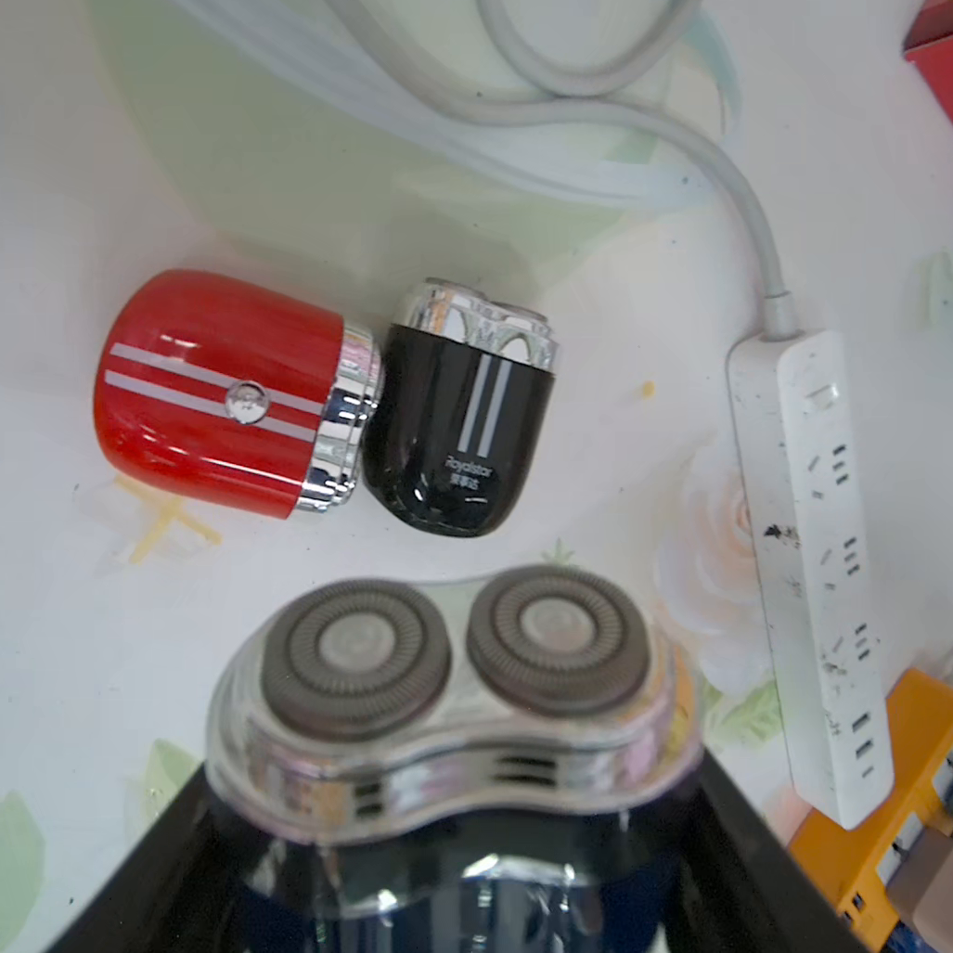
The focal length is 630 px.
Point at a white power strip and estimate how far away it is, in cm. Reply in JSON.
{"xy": [815, 571], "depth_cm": 26.6}
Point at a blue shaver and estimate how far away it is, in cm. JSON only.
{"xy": [436, 668], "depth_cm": 6.9}
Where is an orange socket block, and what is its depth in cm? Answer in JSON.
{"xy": [909, 773], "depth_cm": 30.9}
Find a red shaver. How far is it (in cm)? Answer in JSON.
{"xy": [225, 392], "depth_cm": 15.7}
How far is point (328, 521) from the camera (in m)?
0.20
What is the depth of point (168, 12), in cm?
17.2
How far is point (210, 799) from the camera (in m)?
0.07
